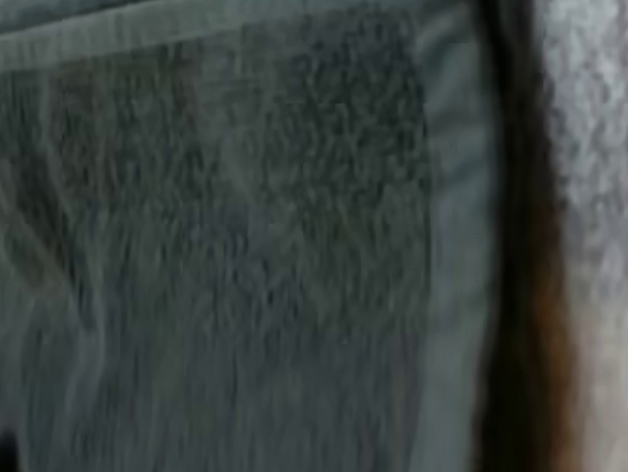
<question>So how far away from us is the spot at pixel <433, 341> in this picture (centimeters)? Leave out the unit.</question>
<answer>18.7</answer>
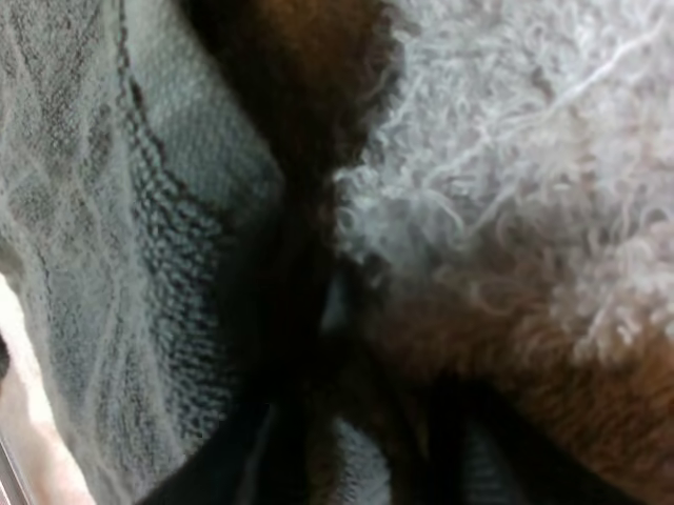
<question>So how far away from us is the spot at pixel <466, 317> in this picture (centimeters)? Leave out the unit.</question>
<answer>10.6</answer>
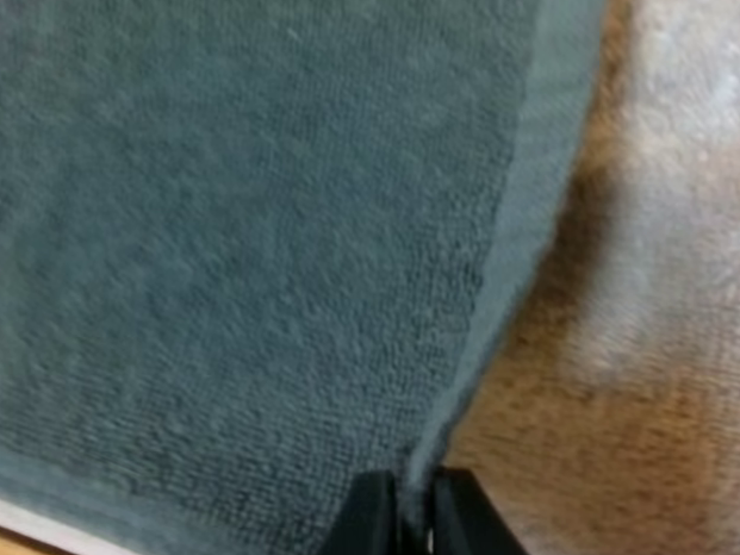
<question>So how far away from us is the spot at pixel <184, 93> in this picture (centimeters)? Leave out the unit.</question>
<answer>15.5</answer>
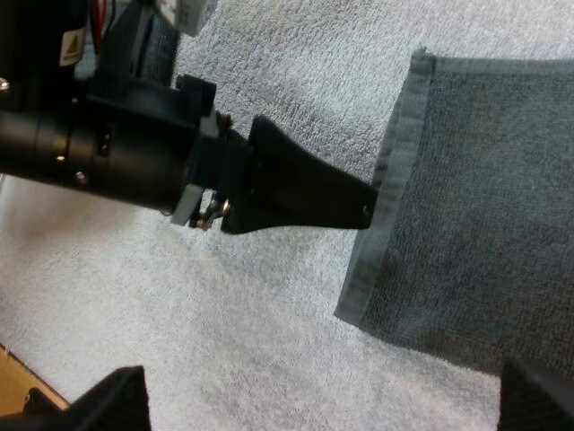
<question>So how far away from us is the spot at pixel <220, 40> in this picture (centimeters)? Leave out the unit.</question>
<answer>40.1</answer>
